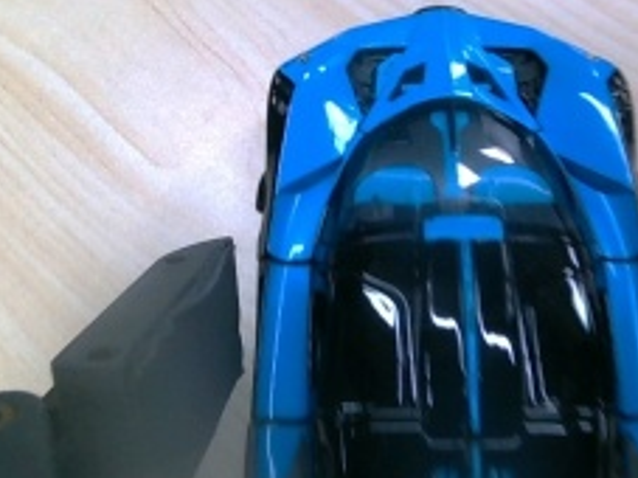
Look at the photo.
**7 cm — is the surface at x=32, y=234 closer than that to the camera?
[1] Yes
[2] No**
[2] No

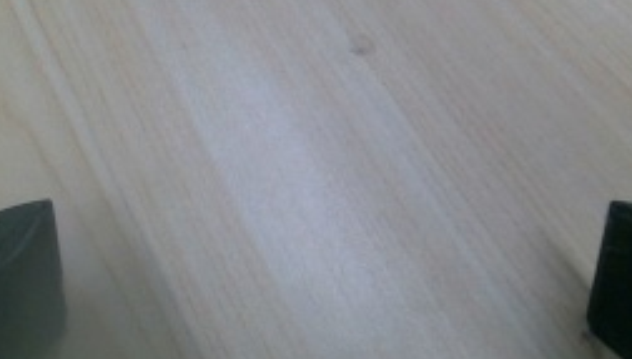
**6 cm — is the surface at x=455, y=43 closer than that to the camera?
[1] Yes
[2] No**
[2] No

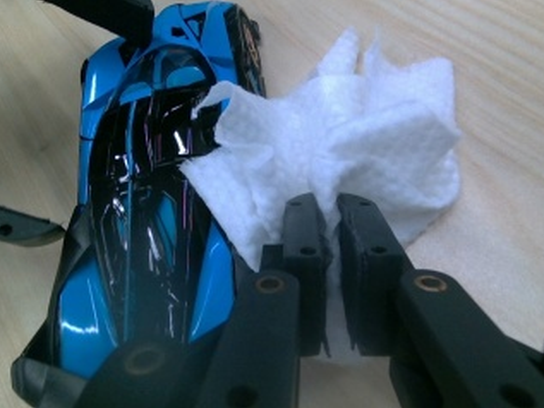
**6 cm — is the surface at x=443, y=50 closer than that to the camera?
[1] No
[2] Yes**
[1] No

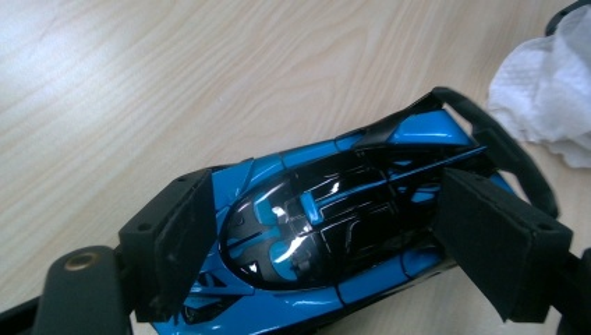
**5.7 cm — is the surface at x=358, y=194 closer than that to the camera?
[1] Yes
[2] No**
[2] No

